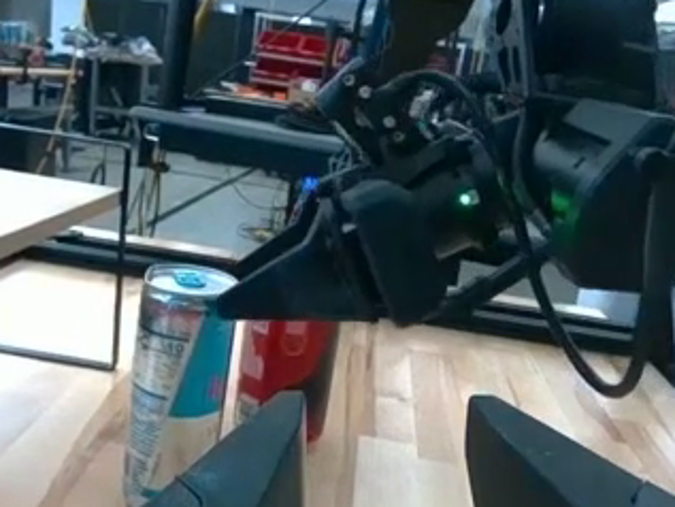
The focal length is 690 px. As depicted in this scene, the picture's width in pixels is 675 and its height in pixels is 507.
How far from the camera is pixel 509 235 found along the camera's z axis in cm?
34.7

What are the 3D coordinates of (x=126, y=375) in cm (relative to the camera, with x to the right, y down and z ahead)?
(-16.9, 9.8, 54.4)

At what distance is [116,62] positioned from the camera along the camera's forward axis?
4363 mm

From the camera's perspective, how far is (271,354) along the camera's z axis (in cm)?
45.0

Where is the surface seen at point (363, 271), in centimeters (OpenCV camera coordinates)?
(1.1, 0.8, 30.9)

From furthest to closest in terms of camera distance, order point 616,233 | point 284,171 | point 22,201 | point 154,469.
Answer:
point 284,171 → point 22,201 → point 154,469 → point 616,233

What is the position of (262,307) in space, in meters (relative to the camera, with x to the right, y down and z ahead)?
(-0.036, 0.026, 0.327)

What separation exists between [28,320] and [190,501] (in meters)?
0.61

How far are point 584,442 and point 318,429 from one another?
225 millimetres

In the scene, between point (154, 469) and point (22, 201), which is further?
point (22, 201)

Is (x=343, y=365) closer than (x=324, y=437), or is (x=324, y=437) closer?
(x=324, y=437)

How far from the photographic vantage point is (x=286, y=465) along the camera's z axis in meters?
0.08

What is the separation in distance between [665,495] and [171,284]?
30.0cm

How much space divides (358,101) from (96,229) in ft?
2.04

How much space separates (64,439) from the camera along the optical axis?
0.44 m

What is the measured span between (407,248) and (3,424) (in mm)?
318

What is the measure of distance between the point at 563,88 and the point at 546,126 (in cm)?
2.1

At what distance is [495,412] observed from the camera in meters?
0.10

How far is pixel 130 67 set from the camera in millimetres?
4475

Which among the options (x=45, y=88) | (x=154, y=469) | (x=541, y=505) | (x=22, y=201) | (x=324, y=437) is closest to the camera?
(x=541, y=505)

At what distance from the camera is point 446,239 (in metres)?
0.34

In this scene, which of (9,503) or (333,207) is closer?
(333,207)

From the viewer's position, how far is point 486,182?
0.34 m
